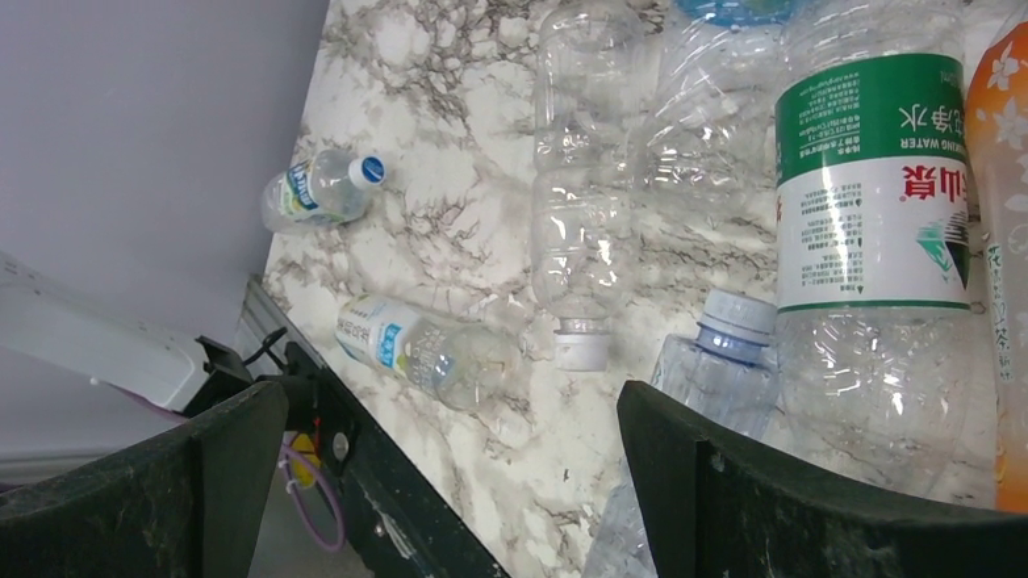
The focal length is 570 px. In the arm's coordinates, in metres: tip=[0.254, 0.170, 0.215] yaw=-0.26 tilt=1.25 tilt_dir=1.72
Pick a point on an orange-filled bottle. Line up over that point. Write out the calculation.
Orange-filled bottle: pixel (998, 86)
Going straight down, the gripper lands at: (744, 400)
Offset right in the picture ≈ 0.104 m
Offset up in the picture ≈ 0.097 m
Picture right, in the arm's axes = (cos(yaw), sin(yaw)) = (cos(-0.26), sin(-0.26)) = (0.966, -0.257)
Picture up, in the arm's axes = (-sin(yaw), cos(yaw)) = (0.257, 0.966)
Move = offset right × picture right + offset up × picture up = 0.104 × (0.966, -0.257) + 0.097 × (0.257, 0.966) = (0.125, 0.067) m
New position = tip + move = (0.254, 0.170) + (0.125, 0.067) = (0.379, 0.237) m
Distance to move = √(0.125² + 0.067²) = 0.142 m
Lined up before the move (within 0.02 m)? 0.142 ≥ 0.02, so no
